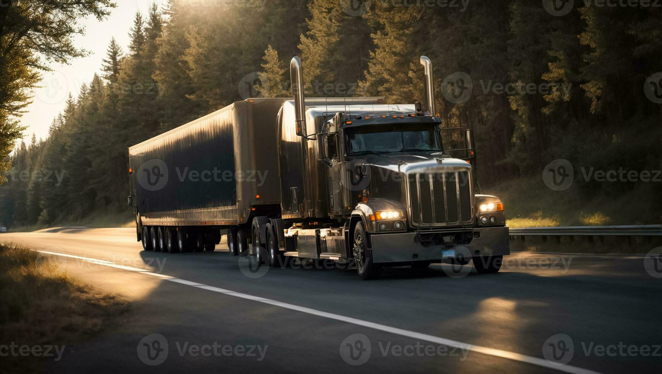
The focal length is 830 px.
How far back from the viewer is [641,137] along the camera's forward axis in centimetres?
3353

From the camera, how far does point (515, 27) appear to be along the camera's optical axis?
38.7m

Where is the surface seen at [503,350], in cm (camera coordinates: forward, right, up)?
(795, 166, -156)

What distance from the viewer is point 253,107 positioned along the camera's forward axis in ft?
72.1

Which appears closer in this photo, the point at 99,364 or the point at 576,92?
the point at 99,364

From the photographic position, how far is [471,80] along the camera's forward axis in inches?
1734

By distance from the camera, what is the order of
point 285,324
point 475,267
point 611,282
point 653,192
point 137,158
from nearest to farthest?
point 285,324 → point 611,282 → point 475,267 → point 653,192 → point 137,158

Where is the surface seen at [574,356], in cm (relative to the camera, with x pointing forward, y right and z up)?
(758, 222, -155)

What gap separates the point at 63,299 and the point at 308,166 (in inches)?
309

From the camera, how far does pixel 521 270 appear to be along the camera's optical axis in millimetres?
16250

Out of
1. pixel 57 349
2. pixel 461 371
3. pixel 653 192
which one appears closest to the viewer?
pixel 461 371

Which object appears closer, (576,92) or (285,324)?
(285,324)

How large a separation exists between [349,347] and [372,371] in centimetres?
116

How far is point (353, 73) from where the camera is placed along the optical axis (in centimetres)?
6462

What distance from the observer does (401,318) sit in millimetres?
10375

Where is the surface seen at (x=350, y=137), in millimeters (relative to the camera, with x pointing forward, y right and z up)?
(16469, 383, 973)

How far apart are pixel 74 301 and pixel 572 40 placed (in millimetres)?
27899

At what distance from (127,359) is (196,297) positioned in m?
5.66

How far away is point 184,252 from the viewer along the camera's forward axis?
1194 inches

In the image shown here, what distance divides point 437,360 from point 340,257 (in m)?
9.16

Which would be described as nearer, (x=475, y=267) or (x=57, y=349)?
(x=57, y=349)

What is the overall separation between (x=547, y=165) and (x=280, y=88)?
29.2 m

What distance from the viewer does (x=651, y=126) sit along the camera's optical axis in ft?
112
